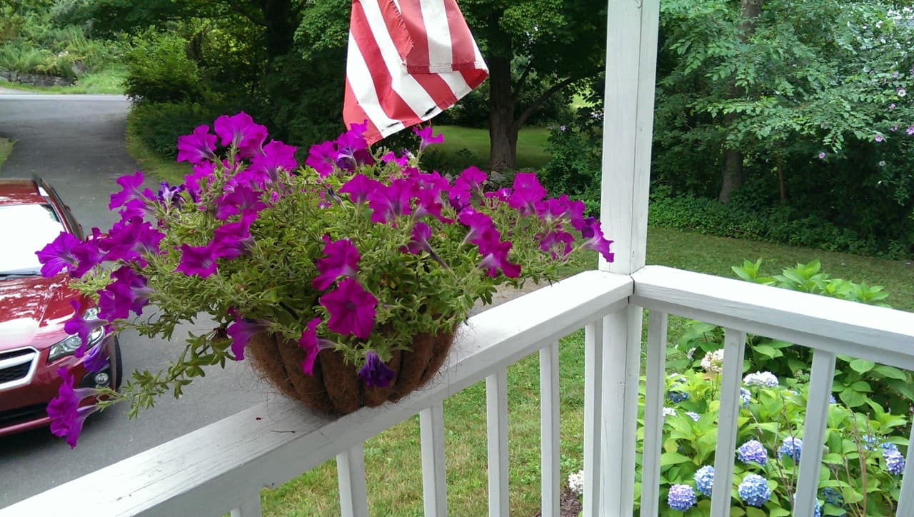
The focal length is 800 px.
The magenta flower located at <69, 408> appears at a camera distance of 96cm.
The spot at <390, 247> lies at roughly 98cm from the camera.
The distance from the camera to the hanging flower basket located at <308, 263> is 100cm.
